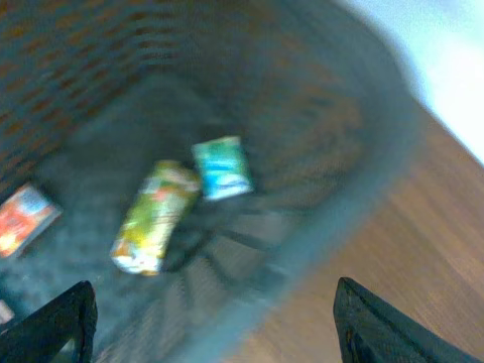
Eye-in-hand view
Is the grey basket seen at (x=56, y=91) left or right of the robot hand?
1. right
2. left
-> 2. left
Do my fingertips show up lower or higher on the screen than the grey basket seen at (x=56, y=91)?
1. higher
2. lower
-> 2. lower
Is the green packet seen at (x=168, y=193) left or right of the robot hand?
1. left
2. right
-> 1. left
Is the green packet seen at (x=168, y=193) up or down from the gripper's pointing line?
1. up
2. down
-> 2. down
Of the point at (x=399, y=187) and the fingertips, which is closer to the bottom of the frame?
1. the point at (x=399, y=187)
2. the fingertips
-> 2. the fingertips
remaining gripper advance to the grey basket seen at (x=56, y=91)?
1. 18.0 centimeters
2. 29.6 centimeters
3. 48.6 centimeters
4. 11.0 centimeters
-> 2. 29.6 centimeters
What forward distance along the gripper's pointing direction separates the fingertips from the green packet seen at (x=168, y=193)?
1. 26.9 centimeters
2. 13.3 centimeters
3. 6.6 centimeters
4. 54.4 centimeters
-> 1. 26.9 centimeters
